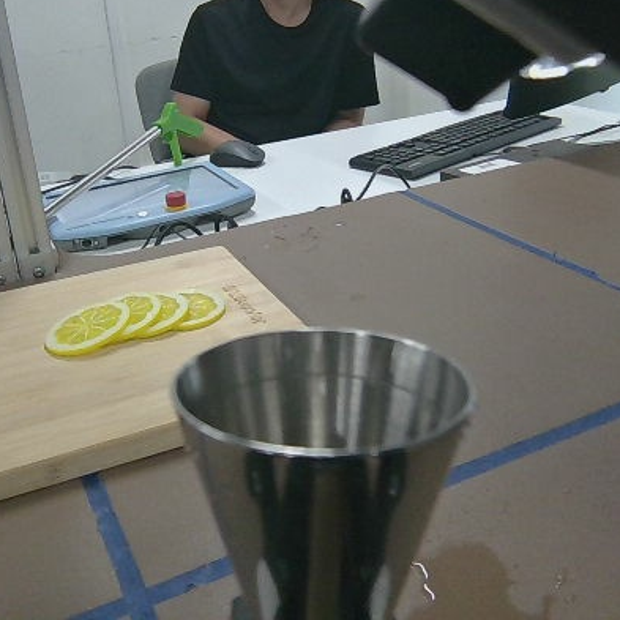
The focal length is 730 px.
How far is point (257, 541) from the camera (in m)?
0.11
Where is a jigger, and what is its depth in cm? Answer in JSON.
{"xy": [324, 431], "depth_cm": 14.3}
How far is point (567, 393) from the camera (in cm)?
42.3
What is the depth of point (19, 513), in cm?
36.3
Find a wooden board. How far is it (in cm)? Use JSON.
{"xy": [14, 418], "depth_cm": 41.1}
